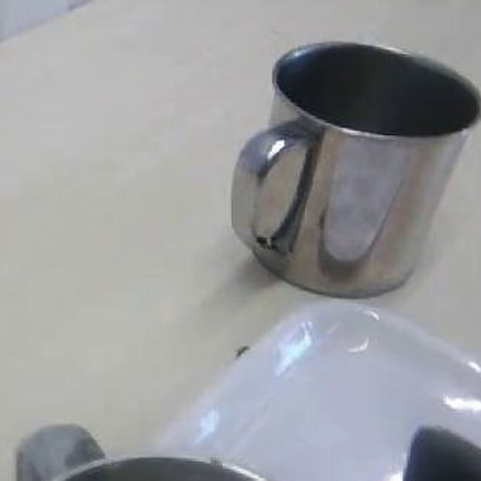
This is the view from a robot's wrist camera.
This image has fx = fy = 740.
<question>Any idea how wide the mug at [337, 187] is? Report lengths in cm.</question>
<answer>7.3</answer>
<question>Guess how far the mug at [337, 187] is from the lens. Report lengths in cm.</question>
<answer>27.6</answer>
